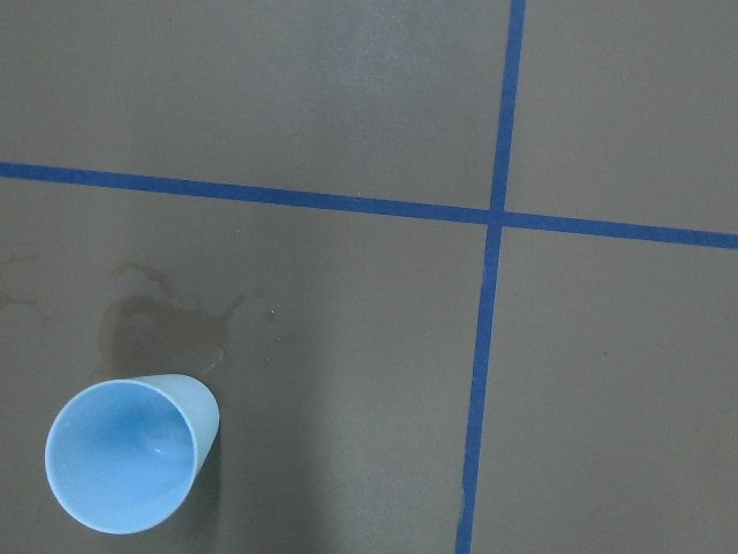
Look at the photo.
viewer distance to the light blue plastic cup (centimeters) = 32
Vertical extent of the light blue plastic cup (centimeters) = 9
